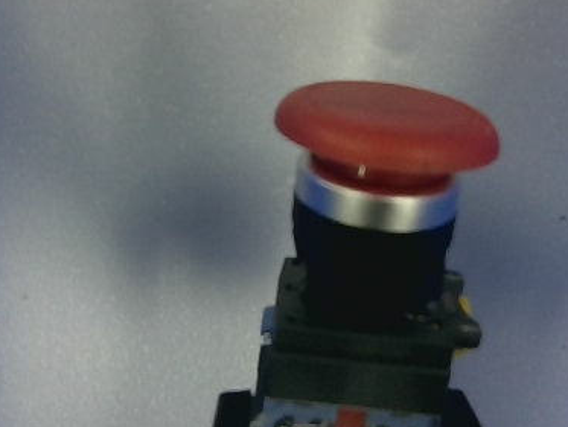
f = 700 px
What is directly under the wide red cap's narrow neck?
A shiny silver ring
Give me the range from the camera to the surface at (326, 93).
0.146 metres
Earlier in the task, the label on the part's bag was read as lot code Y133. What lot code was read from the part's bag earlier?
The lot code was Y133.
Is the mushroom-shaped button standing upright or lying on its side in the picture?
Upright
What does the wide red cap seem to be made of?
It seems to be made of plastic.
